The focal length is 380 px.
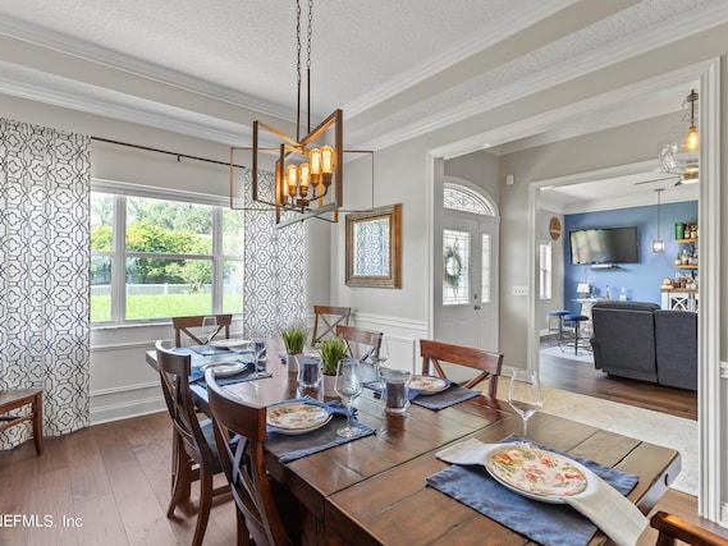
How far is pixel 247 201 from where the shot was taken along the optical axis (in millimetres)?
4081

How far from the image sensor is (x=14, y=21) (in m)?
2.51

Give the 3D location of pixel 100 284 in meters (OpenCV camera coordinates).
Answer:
(-2.40, 0.11, 3.36)

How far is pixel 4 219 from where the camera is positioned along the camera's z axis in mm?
2776

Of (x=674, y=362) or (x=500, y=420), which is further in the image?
(x=674, y=362)

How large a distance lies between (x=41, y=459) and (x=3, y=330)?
1008 millimetres

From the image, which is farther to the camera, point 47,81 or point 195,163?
point 195,163

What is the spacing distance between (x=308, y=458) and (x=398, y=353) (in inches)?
113

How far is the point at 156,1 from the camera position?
2.36 meters

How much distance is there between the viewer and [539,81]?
2881 millimetres

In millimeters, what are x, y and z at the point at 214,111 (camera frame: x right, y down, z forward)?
(-1413, -1515, 3518)

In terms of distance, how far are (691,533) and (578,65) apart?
9.13ft

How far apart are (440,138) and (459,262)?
5.34ft

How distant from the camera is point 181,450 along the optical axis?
202cm

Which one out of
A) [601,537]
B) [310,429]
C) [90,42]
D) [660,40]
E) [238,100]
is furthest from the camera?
[238,100]

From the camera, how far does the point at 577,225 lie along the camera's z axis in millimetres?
9114

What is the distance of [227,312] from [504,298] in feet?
11.5

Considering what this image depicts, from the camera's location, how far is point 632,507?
3.14 ft

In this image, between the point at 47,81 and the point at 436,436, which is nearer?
the point at 436,436

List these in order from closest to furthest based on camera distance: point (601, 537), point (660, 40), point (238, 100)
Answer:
point (601, 537)
point (660, 40)
point (238, 100)

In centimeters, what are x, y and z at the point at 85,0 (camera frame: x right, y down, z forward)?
(-176, -171, 232)

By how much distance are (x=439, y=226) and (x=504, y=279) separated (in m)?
1.87

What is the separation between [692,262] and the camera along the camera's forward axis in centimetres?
733
